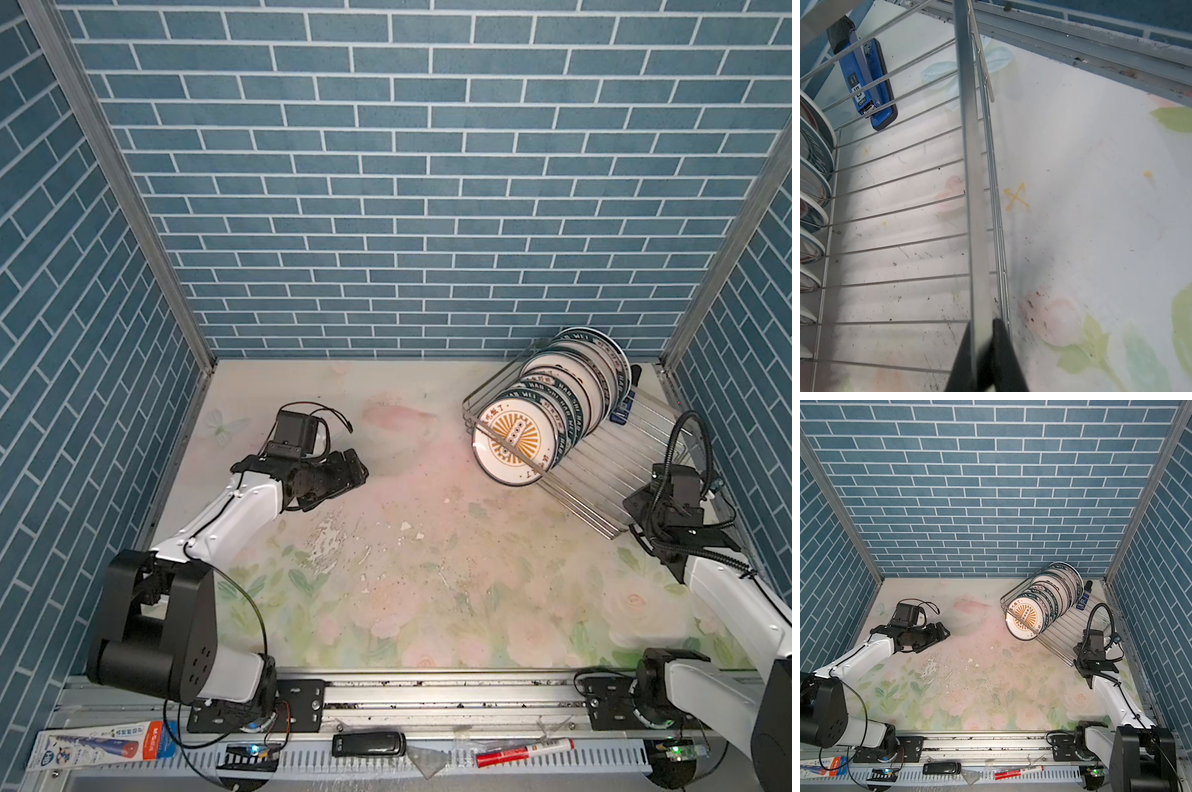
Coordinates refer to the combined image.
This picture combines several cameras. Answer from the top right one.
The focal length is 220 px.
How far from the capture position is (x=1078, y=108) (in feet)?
0.644

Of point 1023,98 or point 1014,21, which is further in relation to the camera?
point 1014,21

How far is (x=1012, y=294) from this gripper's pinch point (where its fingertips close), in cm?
8.7

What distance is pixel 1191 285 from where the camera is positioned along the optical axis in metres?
0.141

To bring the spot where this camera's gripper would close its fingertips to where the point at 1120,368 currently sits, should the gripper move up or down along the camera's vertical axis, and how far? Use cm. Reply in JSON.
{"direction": "down", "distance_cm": 4.9}

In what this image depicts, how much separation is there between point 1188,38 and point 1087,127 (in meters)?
0.130

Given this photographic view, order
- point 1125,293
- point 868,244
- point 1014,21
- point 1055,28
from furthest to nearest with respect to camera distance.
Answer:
point 1014,21 > point 1055,28 > point 868,244 > point 1125,293

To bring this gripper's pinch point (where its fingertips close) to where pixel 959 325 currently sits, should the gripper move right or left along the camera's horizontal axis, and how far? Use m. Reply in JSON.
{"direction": "left", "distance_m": 0.025}

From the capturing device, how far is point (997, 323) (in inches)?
3.41

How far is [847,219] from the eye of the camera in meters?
0.261

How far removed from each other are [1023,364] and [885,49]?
397mm

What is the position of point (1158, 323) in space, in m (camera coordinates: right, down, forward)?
(0.101, 0.075, 0.142)

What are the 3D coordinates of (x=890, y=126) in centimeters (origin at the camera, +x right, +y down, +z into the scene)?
(-13.4, -8.3, 27.5)

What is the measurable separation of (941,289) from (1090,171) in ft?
0.521

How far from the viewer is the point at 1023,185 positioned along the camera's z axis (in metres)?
0.195

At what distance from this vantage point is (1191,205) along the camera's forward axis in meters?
0.152

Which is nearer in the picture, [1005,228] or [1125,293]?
[1125,293]

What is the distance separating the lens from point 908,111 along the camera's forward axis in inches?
10.65

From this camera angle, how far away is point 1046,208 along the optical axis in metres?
0.183

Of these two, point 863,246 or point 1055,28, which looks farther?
point 1055,28

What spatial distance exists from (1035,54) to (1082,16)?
0.301 feet

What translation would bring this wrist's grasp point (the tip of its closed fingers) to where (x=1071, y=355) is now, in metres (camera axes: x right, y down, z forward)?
(0.059, 0.048, 0.060)

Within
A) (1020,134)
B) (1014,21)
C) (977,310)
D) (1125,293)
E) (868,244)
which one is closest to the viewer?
(977,310)

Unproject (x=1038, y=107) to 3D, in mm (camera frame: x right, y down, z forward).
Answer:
(39, -76, 210)

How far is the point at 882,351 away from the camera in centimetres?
20.0

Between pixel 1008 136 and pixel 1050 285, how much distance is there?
0.128 meters

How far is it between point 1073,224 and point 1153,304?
0.067 m
